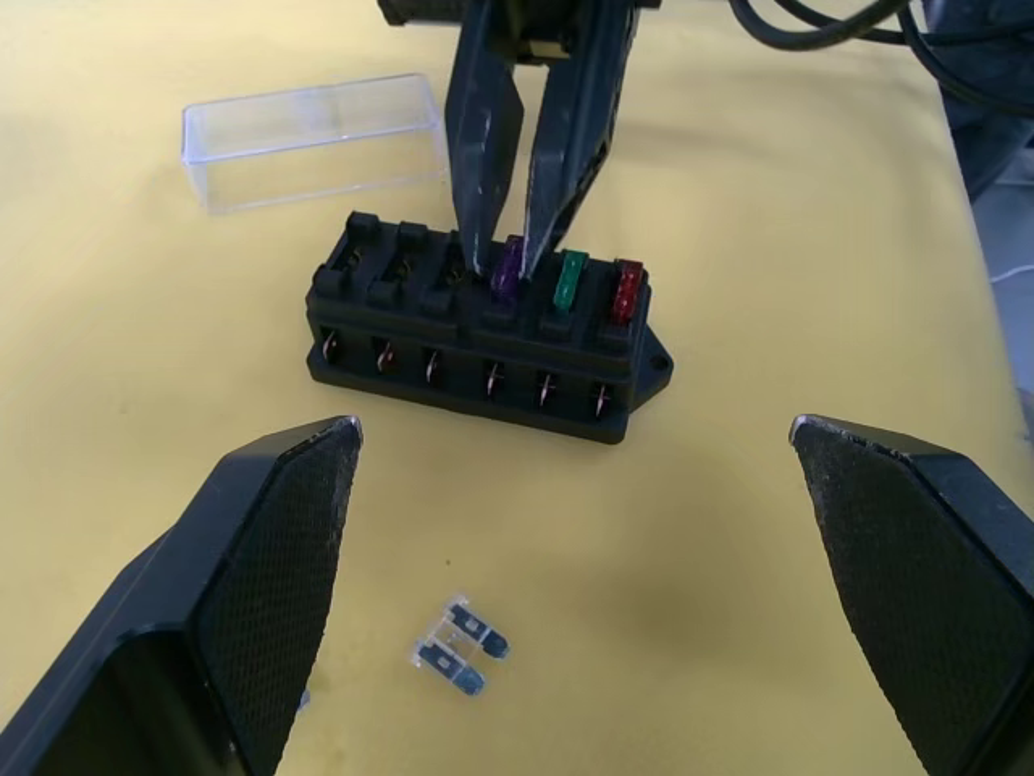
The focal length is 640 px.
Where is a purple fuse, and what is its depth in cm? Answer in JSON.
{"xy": [504, 283], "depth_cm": 16.9}
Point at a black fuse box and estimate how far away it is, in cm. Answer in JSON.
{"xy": [411, 327], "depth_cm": 17.4}
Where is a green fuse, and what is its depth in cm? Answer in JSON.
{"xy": [575, 259], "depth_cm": 16.9}
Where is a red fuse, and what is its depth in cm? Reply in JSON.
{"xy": [626, 295], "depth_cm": 16.3}
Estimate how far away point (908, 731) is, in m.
0.07
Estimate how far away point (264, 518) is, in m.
0.07
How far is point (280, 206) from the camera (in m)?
0.24
